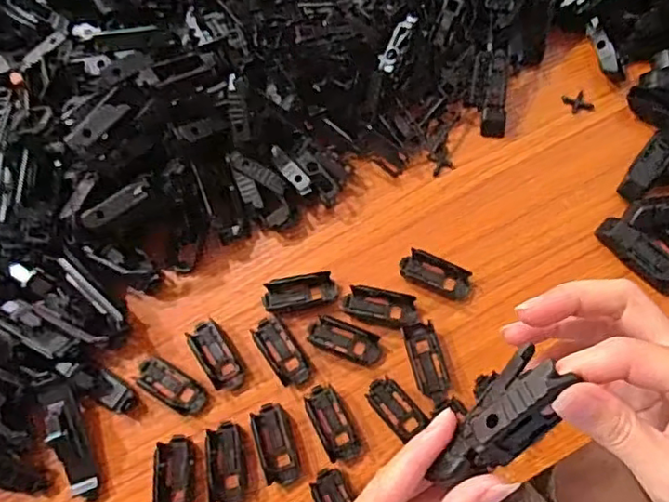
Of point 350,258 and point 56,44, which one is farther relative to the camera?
point 56,44

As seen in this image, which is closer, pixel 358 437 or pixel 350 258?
pixel 358 437

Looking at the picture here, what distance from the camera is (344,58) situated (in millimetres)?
427

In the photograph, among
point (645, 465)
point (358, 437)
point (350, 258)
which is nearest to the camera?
point (645, 465)

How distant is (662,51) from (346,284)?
304 millimetres

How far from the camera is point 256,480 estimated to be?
1.282 ft

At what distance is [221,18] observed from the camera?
0.471 meters

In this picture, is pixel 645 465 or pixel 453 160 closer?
pixel 645 465

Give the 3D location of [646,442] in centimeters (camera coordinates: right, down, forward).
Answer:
(11.1, 6.9, 20.1)

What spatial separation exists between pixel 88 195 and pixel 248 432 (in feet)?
0.617

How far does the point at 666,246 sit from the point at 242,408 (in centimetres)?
30.8

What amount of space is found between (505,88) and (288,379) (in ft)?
0.860

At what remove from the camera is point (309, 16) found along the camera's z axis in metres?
0.435

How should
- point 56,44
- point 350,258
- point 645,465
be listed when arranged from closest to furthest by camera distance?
point 645,465 → point 350,258 → point 56,44

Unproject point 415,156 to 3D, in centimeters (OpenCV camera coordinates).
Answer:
(6.2, -7.0, 45.3)

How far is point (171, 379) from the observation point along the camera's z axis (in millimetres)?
421

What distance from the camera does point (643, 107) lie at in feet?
1.387

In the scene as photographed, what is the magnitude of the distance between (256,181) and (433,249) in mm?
132

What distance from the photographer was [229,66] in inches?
17.07

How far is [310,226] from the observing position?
0.448 metres

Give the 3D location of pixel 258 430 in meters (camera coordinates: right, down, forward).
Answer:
(-0.046, 0.115, 0.398)

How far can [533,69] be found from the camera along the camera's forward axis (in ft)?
1.537

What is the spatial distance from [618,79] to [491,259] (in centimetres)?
18.0
